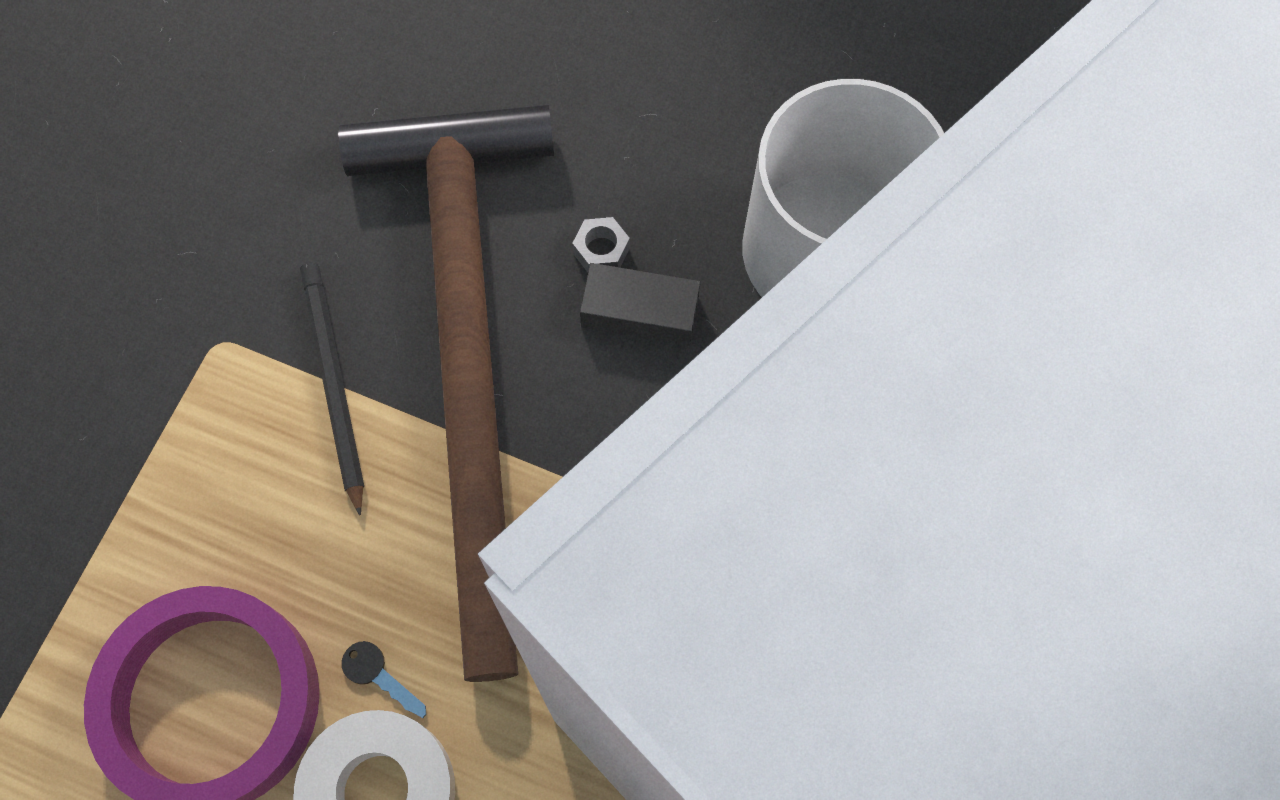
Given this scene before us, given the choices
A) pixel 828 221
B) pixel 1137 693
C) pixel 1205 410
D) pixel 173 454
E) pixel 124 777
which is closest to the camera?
pixel 1137 693

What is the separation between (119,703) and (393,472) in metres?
0.162

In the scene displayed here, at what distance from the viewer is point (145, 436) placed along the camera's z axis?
2.160 ft

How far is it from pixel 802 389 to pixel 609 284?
34.8 cm

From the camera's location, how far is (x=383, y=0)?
74.5cm

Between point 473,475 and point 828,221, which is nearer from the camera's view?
point 473,475

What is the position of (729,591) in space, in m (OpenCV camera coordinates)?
(0.021, 0.045, 0.310)

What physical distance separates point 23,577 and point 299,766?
0.172m

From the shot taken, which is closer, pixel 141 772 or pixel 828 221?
pixel 141 772

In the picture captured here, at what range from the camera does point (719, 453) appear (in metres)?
0.321

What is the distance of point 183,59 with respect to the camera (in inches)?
28.79

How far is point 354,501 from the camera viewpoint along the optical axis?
638 mm

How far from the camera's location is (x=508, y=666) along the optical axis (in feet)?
1.964

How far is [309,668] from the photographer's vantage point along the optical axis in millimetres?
602

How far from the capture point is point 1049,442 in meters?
0.323

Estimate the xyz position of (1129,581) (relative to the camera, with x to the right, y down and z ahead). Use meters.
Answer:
(0.116, 0.043, 0.312)

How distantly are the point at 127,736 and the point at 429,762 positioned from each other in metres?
0.140
